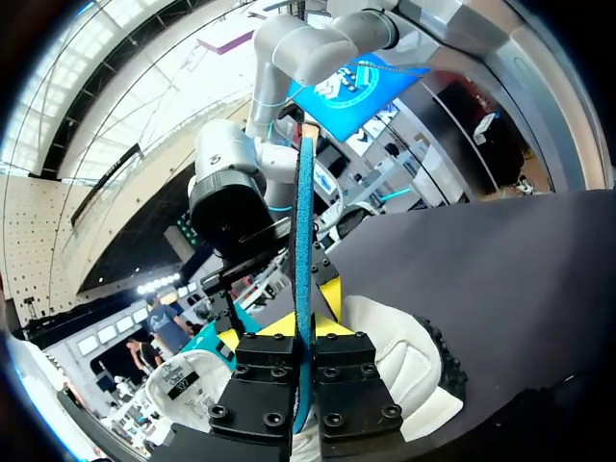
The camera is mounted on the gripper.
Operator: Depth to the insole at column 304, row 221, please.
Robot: about 3.3 in
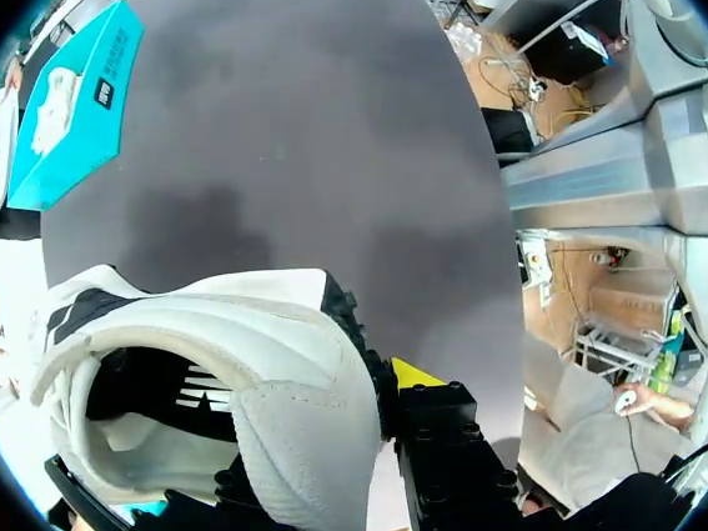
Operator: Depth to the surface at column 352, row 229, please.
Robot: about 14.1 in
